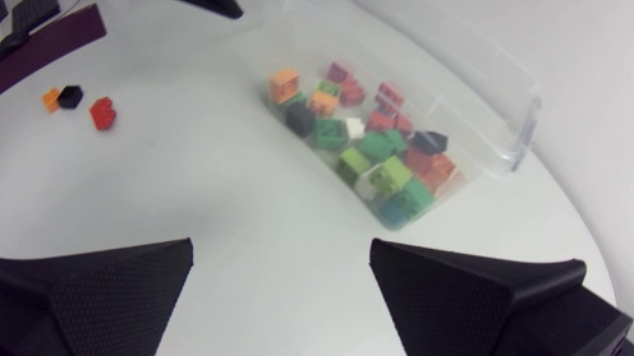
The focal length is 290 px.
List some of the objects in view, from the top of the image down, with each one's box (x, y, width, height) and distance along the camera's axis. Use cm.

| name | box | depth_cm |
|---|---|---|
| red block | [326, 61, 26, 23] | 22.6 |
| orange block | [268, 68, 31, 37] | 31.7 |
| green block | [317, 79, 24, 18] | 25.4 |
| black block | [58, 85, 25, 25] | 33.2 |
| orange block | [42, 88, 18, 26] | 33.1 |
| orange block | [308, 91, 31, 26] | 27.6 |
| red block | [89, 97, 27, 33] | 31.6 |
| black block | [285, 101, 31, 37] | 33.2 |
| red block | [366, 111, 28, 20] | 22.5 |
| green block | [314, 119, 34, 32] | 29.8 |
| green block | [383, 129, 25, 24] | 21.9 |
| green block | [359, 131, 36, 31] | 24.7 |
| black block | [412, 131, 37, 25] | 18.7 |
| green block | [336, 147, 36, 41] | 29.5 |
| green block | [368, 156, 45, 43] | 25.1 |

